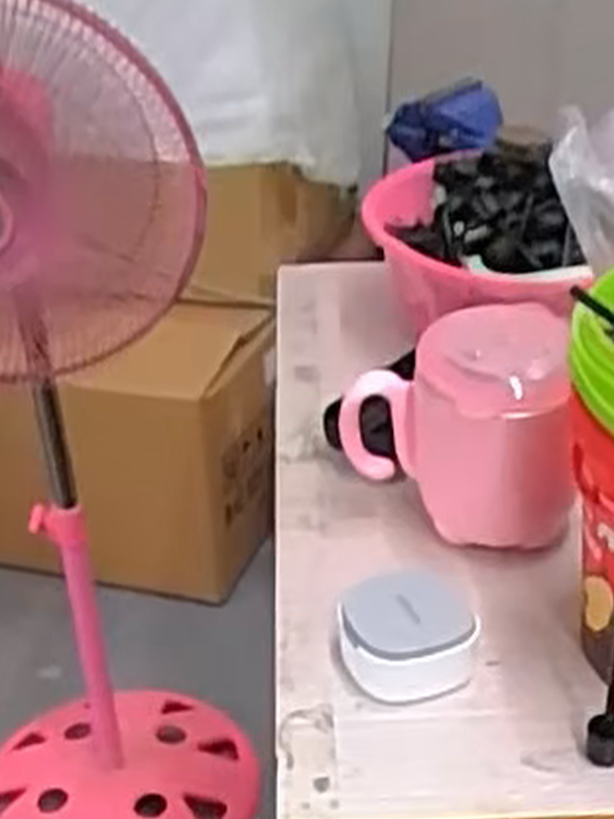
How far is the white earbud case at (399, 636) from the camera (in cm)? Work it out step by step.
Edge pixels: (335, 636), (479, 636)
True size ~ 6.0 cm
Apparent size = 479 - 335 = 144 px
Focal length ~ 1340 px
Distance from the camera = focal length * true size / apparent size = 1340 * 6.0 / 144 = 55.8 cm
